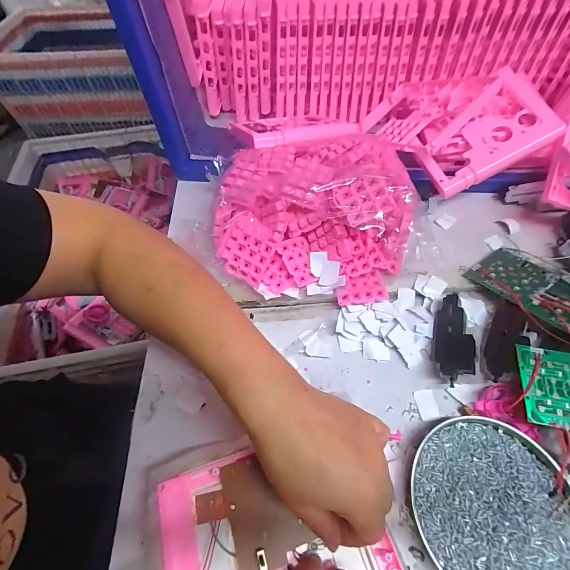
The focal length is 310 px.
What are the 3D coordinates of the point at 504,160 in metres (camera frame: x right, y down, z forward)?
(0.288, -0.164, 0.401)

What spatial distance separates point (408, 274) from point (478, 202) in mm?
188

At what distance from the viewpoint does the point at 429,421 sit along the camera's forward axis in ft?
1.013

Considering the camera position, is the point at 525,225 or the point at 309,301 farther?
the point at 525,225

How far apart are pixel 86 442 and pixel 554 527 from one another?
46.4 centimetres

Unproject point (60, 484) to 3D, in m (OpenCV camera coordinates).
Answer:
(-0.243, 0.216, 0.330)

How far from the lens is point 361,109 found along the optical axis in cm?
54.9

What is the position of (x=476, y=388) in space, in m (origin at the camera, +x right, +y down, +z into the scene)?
(0.204, 0.110, 0.325)

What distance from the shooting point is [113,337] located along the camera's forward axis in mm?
696

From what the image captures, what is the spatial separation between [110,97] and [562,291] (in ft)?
6.415

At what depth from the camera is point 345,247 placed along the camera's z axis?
350 mm

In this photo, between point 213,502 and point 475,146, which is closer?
point 213,502

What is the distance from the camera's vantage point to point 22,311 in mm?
834

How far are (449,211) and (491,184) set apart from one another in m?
0.090

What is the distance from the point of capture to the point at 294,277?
35.3cm

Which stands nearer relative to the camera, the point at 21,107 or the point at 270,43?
the point at 270,43

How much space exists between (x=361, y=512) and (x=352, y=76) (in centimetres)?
57.0

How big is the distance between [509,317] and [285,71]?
0.478 meters

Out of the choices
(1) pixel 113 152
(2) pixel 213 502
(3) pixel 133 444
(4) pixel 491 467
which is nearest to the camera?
(2) pixel 213 502

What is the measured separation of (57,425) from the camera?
35.7 cm

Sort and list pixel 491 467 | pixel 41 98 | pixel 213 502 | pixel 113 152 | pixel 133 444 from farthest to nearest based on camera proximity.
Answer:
pixel 41 98 > pixel 113 152 > pixel 133 444 > pixel 491 467 > pixel 213 502

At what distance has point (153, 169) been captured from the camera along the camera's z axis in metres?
1.095

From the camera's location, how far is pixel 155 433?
12.09 inches
